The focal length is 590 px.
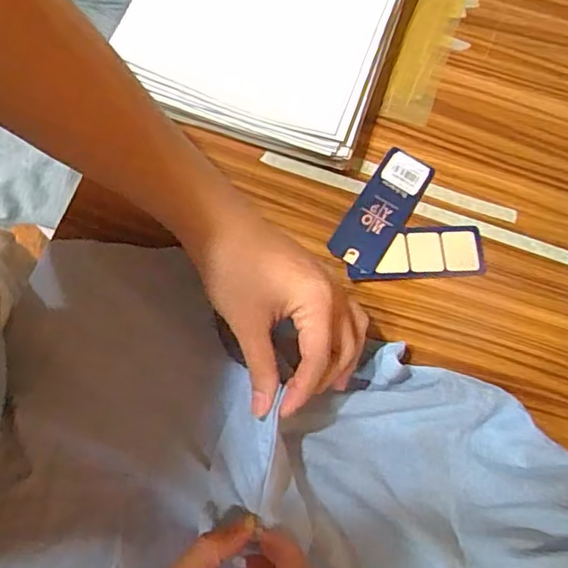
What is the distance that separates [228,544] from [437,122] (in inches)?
15.54

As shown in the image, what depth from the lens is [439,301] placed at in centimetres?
48.6

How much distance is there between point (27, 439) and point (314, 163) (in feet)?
1.04

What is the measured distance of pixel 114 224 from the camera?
1.612ft

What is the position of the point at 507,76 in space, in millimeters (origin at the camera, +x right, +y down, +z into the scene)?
(210, -195, 551)

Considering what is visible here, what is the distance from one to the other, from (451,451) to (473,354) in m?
0.08

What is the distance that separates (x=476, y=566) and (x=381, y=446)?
10.2 centimetres

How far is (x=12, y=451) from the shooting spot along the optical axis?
1.407ft

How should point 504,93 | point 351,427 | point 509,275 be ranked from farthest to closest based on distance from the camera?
point 504,93 > point 509,275 > point 351,427

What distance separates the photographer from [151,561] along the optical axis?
16.37 inches

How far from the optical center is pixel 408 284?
1.601 feet

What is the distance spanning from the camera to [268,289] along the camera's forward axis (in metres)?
0.37

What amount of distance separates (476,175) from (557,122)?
9.7 cm

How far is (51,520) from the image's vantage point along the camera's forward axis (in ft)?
1.38

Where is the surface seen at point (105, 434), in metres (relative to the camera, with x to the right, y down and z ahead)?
(-0.127, 0.107, 0.417)

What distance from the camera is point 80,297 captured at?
0.46 metres

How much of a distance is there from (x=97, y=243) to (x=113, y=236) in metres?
0.02

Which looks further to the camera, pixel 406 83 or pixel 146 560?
pixel 406 83

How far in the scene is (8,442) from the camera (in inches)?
16.92

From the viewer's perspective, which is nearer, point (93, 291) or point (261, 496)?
point (261, 496)

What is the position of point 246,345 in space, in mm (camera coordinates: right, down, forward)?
(-25, 41, 390)

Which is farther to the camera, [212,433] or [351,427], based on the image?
[351,427]

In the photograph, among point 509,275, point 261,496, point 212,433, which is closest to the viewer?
point 261,496
